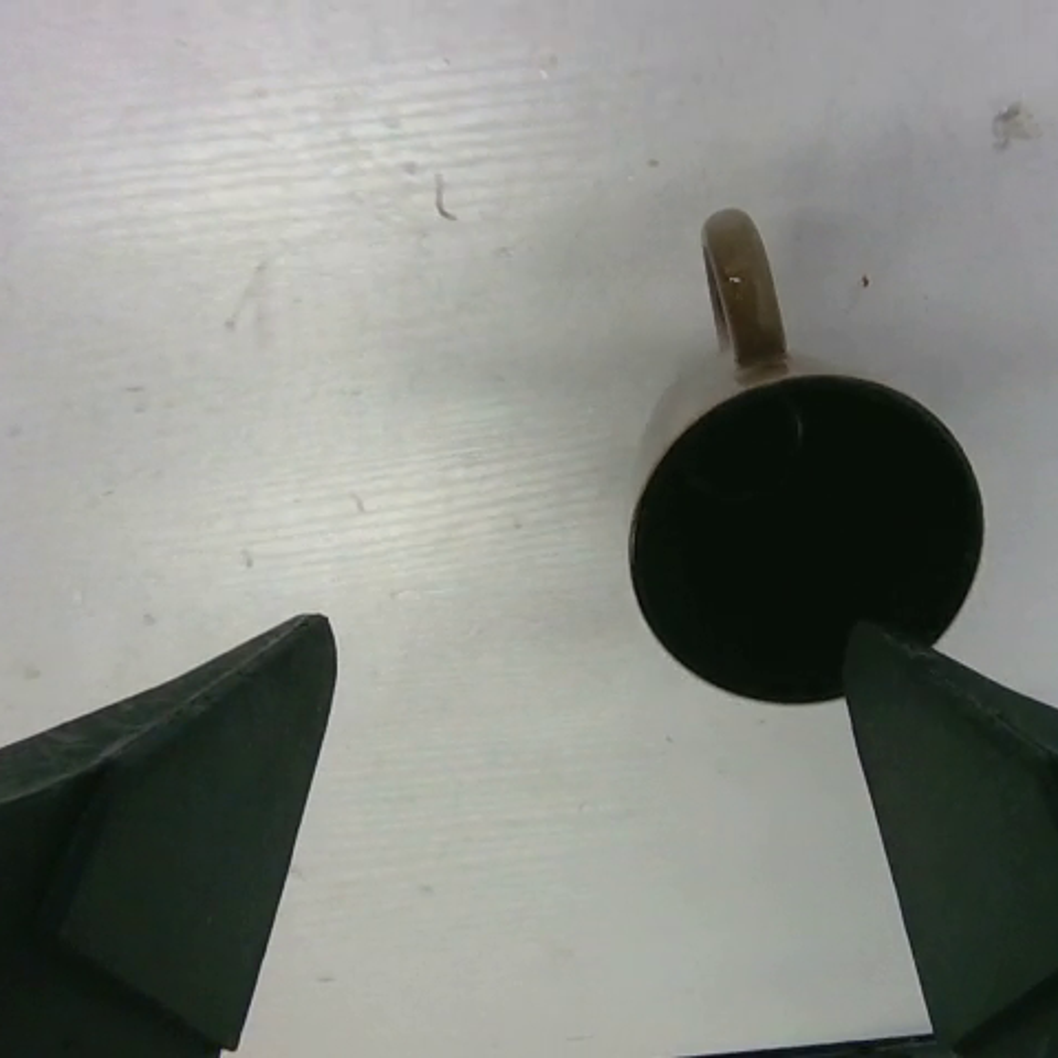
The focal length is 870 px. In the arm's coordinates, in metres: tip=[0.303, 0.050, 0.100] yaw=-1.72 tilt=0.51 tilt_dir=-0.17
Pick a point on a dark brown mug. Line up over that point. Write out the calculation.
Dark brown mug: pixel (807, 530)
Spot straight below the gripper: (589, 464)
Offset right in the image ≈ 0.055 m
Offset up in the image ≈ -0.008 m
Image right, in the arm's axes = (cos(yaw), sin(yaw)) = (cos(-1.72), sin(-1.72)) = (-0.149, -0.989)
Image up, in the arm's axes = (-sin(yaw), cos(yaw)) = (0.989, -0.149)
Move = offset right × image right + offset up × image up = 0.055 × (-0.149, -0.989) + (-0.008) × (0.989, -0.149) = (-0.016, -0.053) m
Goal = tip + move = (0.303, 0.050) + (-0.016, -0.053) = (0.287, -0.003) m
Distance to move = √((-0.016)² + (-0.053)²) = 0.055 m
Lined up to begin with (within 0.02 m)? 0.055 ≥ 0.02, so no
